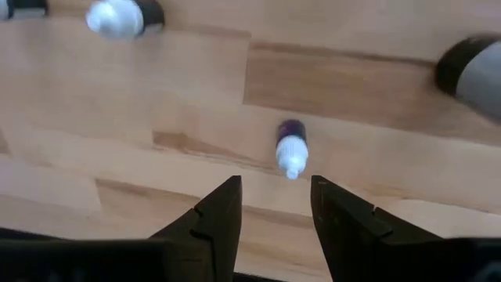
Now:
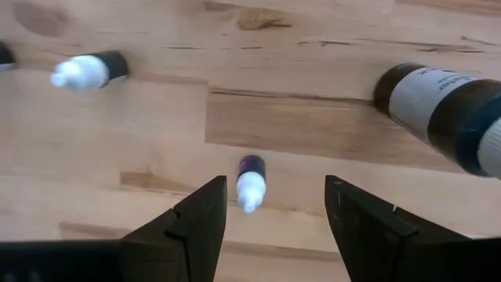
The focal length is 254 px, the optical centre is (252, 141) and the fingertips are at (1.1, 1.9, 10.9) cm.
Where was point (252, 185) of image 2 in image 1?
[293, 151]
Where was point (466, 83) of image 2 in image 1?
out of view
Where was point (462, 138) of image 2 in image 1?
out of view
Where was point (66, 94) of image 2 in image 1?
[99, 45]
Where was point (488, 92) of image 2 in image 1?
out of view
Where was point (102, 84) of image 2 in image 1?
[137, 32]
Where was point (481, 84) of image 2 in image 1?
out of view
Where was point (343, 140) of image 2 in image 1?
[399, 108]
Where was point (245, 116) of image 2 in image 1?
[289, 75]
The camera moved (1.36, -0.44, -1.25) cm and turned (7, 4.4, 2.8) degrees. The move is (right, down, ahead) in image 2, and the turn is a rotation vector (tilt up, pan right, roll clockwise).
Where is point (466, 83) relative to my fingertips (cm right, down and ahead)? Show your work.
In image 1: out of view, so can't triangulate
Depth by eye ≈ 10.0 cm
Right of the camera ≈ 8.6 cm
Down from the camera ≈ -2.3 cm
Offset = (right, down, depth) - fingertips = (8.6, -2.3, 10.0) - (1.1, 1.9, 10.9) = (7.5, -4.2, -0.9) cm
Would closing now pinch that exact spot? no
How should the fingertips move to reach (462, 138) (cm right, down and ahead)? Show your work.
In image 1: out of view, so can't triangulate
Depth by eye ≈ 9.2 cm
Right of the camera = (x - centre x) × depth / focal length = (462 - 252) × 9.2 / 254 = 7.6 cm
Down from the camera = (y - centre y) × depth / focal length = (138 - 141) × 9.2 / 254 = -0.1 cm
Offset = (right, down, depth) - fingertips = (7.6, -0.1, 9.2) - (1.1, 1.9, 10.9) = (6.5, -2.0, -1.7) cm
Would closing now pinch that exact spot? no
